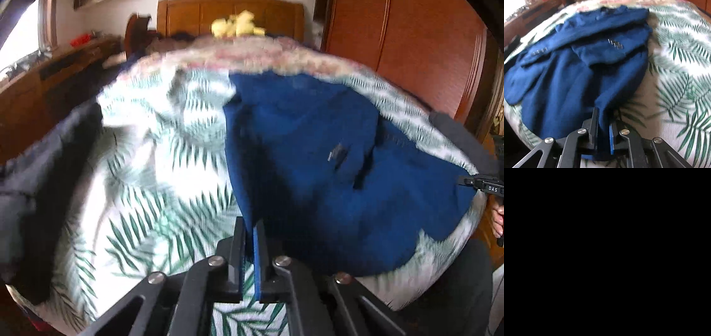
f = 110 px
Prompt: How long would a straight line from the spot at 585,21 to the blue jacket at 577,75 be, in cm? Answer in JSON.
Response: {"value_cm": 33.4}

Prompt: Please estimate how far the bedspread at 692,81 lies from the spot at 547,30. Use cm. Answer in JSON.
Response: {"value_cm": 68.2}

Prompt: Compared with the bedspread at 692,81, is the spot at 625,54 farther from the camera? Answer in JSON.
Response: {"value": true}

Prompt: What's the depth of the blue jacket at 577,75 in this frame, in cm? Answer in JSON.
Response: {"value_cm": 18.3}

